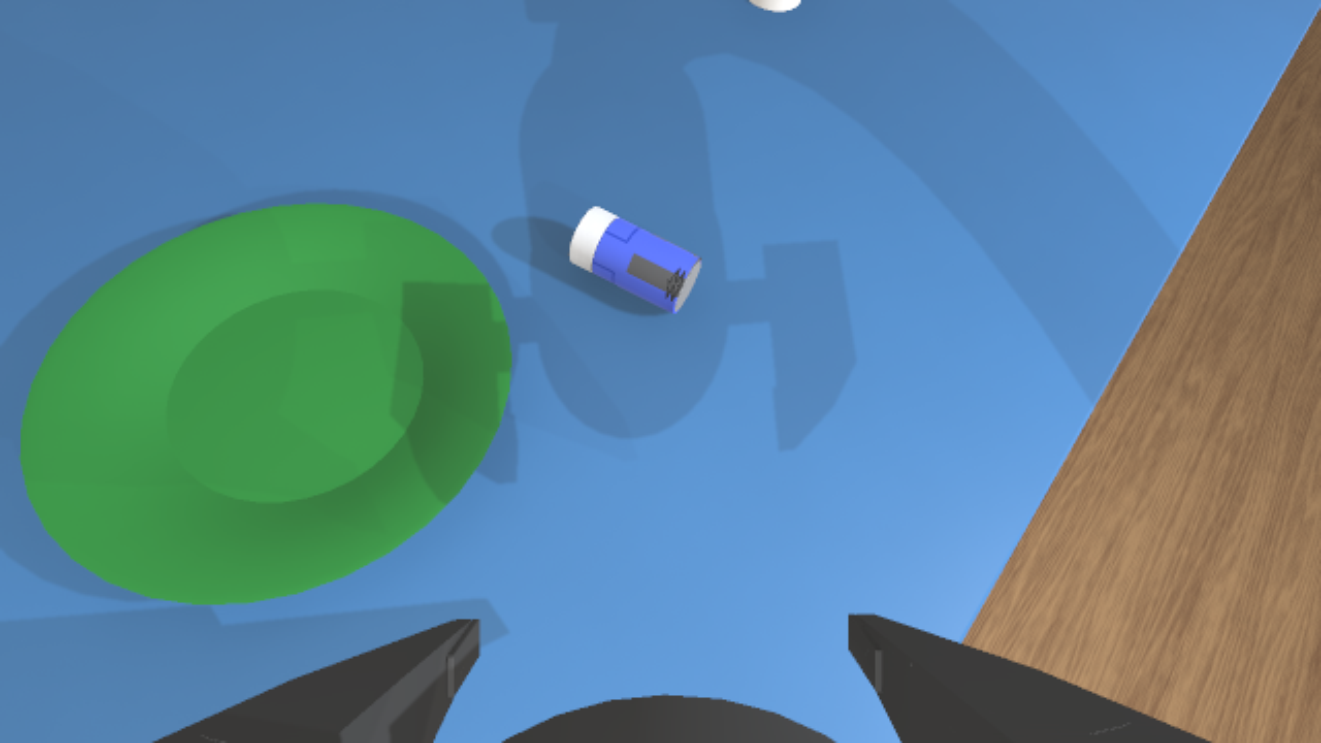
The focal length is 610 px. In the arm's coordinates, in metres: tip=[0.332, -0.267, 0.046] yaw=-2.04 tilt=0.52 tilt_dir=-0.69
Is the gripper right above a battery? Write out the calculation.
Battery: at (634, 259)
Spot straight below the gripper: (643, 649)
Gap right in the picture ≈ -0.005 m
Gap up in the picture ≈ 0.141 m
Picture right, in the arm's axes = (cos(yaw), sin(yaw)) = (cos(-2.04), sin(-2.04)) = (-0.452, -0.892)
Picture up, in the arm's axes = (-sin(yaw), cos(yaw)) = (0.892, -0.452)
Move = gap right × picture right + gap up × picture up = -0.005 × (-0.452, -0.892) + 0.141 × (0.892, -0.452) = (0.128, -0.059) m
Goal = tip + move = (0.332, -0.267) + (0.128, -0.059) = (0.460, -0.326) m
Length of the move = √(0.128² + (-0.059)²) = 0.141 m
Lined up (within 0.02 m)? 0.141 ≥ 0.02, so no
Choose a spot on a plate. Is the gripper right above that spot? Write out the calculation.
Plate: at (265, 403)
Spot straight below the gripper: (643, 649)
Gap right in the picture ≈ -0.137 m
Gap up in the picture ≈ 0.081 m
Picture right, in the arm's axes = (cos(yaw), sin(yaw)) = (cos(-2.04), sin(-2.04)) = (-0.452, -0.892)
Picture up, in the arm's axes = (-sin(yaw), cos(yaw)) = (0.892, -0.452)
Move = gap right × picture right + gap up × picture up = -0.137 × (-0.452, -0.892) + 0.081 × (0.892, -0.452) = (0.134, 0.086) m
Goal = tip + move = (0.332, -0.267) + (0.134, 0.086) = (0.466, -0.181) m
Length of the move = √(0.134² + 0.086²) = 0.159 m
Lined up (within 0.02 m)? 0.159 ≥ 0.02, so no
